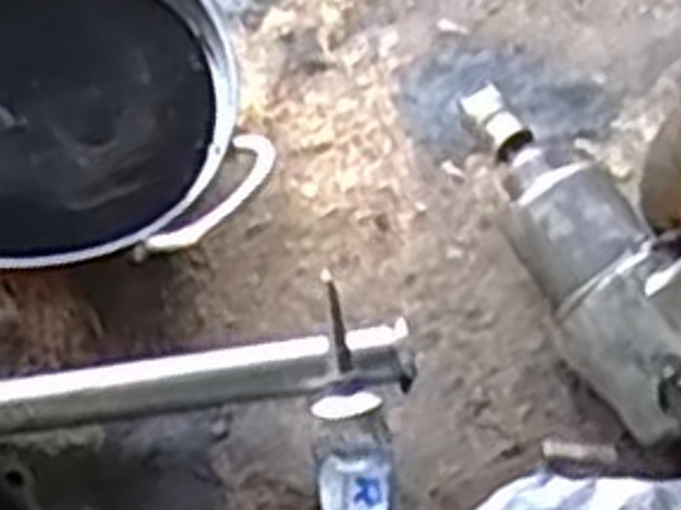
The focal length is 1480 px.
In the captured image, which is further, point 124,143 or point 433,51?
point 433,51

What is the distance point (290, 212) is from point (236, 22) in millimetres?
128

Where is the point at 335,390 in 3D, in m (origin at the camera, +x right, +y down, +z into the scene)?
(-0.002, 0.062, 0.681)

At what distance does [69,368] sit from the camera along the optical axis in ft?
2.29

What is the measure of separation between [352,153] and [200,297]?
12.4 centimetres

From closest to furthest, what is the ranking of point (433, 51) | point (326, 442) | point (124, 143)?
point (326, 442) → point (124, 143) → point (433, 51)

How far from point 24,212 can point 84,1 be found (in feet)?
0.42

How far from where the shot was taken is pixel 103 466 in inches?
27.68

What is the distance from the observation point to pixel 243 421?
2.394 feet

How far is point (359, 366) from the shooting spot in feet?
2.23

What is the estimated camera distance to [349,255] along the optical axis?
0.78m

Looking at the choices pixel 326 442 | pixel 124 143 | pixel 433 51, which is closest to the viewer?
pixel 326 442

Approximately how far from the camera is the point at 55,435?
70.3 centimetres

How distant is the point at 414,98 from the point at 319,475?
0.25m

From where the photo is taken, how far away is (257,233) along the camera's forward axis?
0.78 m

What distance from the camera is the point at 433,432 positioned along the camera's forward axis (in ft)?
2.41

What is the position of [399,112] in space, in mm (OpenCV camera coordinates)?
(33, -80, 831)

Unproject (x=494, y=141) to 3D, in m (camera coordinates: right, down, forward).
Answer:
(0.080, -0.060, 0.782)

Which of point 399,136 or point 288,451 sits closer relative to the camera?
point 288,451

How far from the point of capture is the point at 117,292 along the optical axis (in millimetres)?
746

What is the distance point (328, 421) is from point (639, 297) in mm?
158

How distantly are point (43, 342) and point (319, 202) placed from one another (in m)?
0.17

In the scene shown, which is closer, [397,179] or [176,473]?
[176,473]
